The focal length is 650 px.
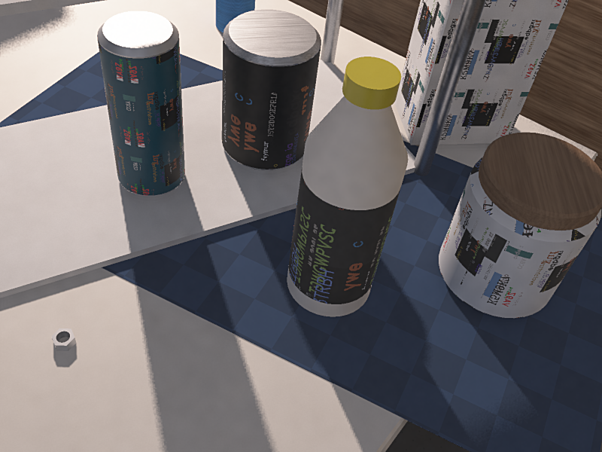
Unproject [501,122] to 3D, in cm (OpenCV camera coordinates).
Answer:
(18.2, -9.4, 59.2)

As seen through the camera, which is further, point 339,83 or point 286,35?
point 339,83

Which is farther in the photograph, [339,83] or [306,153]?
[339,83]

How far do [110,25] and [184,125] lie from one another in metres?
0.154

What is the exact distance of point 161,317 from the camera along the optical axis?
0.448 m

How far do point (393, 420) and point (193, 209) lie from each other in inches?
8.65

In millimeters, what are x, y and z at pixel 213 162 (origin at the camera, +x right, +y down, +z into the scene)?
(-74, -53, 548)

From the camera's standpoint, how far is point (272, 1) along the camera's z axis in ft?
2.452

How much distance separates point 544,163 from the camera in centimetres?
42.7

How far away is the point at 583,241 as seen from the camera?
41.9cm

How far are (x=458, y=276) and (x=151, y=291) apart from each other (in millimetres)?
219

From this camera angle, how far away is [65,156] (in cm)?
53.5

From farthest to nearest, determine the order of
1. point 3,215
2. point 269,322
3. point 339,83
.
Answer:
point 339,83 → point 3,215 → point 269,322

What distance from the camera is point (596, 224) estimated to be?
1.380 feet

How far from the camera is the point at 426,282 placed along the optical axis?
1.611ft

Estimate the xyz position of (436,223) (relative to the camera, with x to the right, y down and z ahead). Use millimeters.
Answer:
(110, -2, 534)

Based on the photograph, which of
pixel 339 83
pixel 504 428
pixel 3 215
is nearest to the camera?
pixel 504 428

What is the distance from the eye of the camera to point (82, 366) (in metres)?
0.417

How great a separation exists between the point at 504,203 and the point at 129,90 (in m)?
0.255

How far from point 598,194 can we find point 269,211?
9.33 inches

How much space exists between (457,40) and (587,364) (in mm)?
247

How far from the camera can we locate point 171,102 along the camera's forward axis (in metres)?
0.455

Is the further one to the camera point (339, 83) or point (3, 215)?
point (339, 83)
